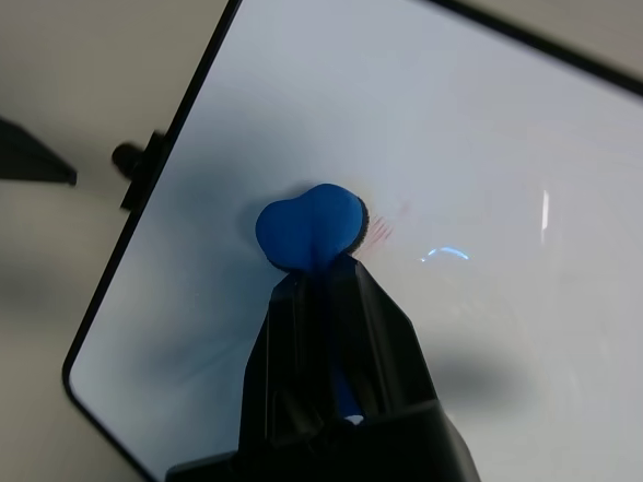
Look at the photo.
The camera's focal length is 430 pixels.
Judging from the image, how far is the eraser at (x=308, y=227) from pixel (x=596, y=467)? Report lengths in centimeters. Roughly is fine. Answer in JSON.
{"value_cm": 13}

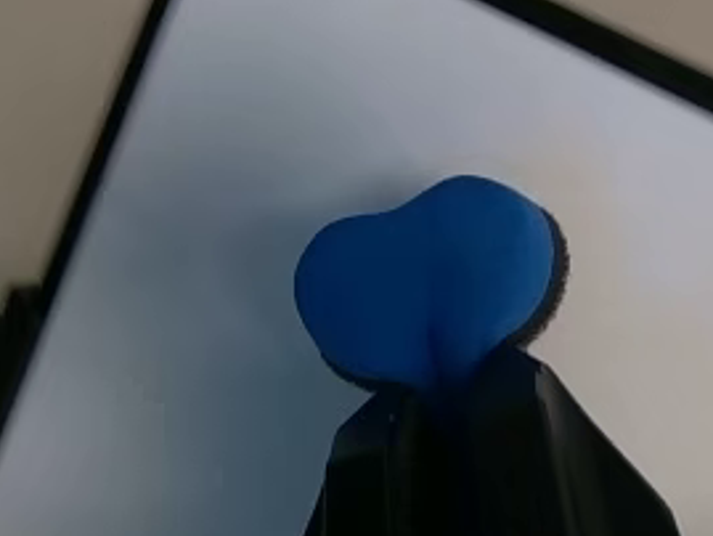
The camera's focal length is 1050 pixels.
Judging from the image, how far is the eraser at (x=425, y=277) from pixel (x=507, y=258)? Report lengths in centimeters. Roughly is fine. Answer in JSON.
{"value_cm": 1}

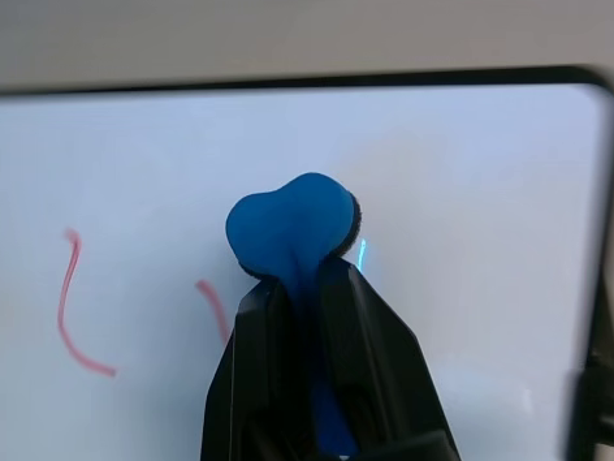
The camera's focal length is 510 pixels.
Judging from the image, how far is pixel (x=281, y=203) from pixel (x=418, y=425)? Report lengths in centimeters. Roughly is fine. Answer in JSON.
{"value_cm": 7}

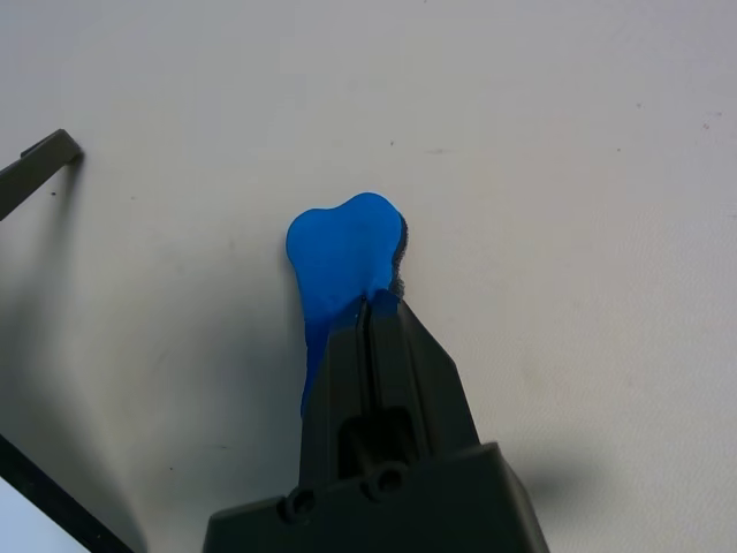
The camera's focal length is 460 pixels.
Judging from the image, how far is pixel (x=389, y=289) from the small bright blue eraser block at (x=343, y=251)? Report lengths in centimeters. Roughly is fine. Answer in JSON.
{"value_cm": 2}

